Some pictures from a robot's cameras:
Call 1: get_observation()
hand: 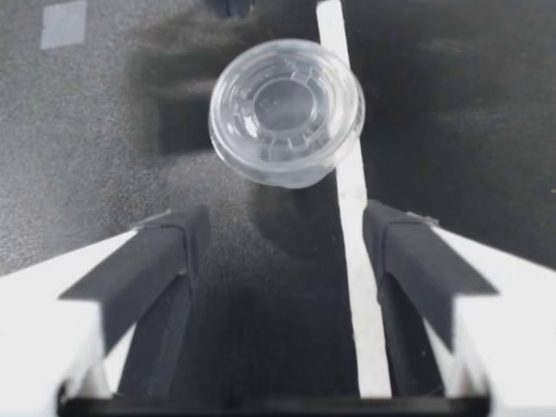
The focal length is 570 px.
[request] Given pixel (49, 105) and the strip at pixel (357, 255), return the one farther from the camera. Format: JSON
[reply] {"answer": "pixel (49, 105)"}
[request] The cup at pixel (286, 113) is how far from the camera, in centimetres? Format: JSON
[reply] {"answer_cm": 17.0}
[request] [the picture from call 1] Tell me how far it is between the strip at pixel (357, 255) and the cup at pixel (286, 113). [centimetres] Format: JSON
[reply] {"answer_cm": 5.0}
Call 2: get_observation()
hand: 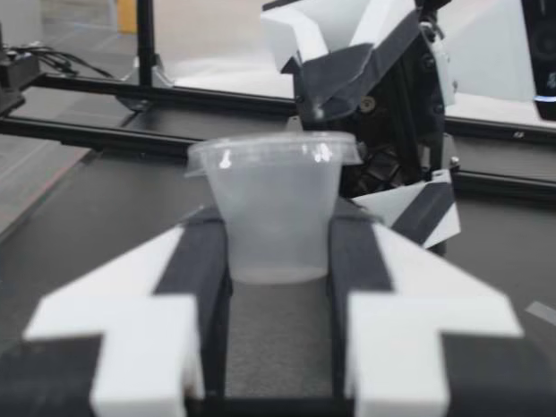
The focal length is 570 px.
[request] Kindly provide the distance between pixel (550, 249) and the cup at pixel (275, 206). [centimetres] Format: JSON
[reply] {"answer_cm": 51.7}
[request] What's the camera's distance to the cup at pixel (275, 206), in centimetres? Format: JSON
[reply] {"answer_cm": 10.1}
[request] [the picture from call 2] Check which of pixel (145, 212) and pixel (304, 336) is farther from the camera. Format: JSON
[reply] {"answer": "pixel (145, 212)"}
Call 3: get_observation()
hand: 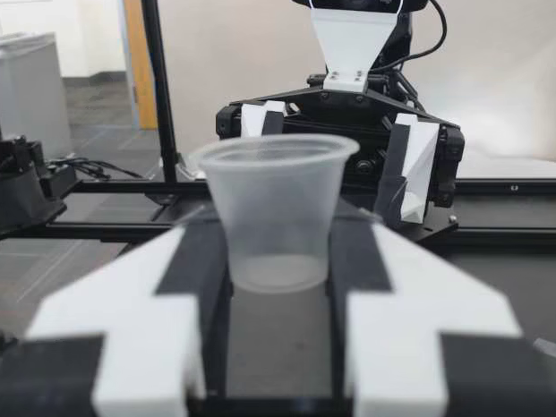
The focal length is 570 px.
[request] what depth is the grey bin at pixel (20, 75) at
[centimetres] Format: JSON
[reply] {"answer_cm": 293.0}
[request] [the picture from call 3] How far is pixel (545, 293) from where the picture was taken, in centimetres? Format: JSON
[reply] {"answer_cm": 58.9}
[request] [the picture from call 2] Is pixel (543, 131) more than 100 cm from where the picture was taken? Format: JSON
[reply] {"answer": false}
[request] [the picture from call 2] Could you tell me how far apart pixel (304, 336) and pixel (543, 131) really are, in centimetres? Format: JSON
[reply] {"answer_cm": 53.1}
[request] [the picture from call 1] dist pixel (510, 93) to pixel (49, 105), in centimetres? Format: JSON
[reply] {"answer_cm": 16.7}
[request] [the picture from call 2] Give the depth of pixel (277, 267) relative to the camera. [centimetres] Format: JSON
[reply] {"answer_cm": 10.5}
